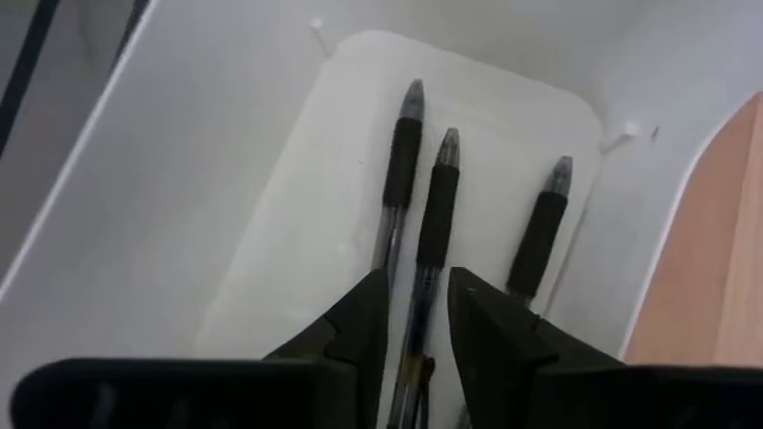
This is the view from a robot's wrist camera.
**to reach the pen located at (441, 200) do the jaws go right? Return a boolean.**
True

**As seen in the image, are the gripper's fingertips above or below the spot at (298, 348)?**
In the image, the gripper's fingertips are above the spot at (298, 348).

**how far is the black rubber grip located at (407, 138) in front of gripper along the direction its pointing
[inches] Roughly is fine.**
2 in or so.

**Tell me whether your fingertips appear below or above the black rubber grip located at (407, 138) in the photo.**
In the photo, the fingertips are below the black rubber grip located at (407, 138).

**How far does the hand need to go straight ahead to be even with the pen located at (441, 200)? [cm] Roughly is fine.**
About 5 cm along the axis.

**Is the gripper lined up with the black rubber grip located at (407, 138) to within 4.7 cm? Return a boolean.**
True

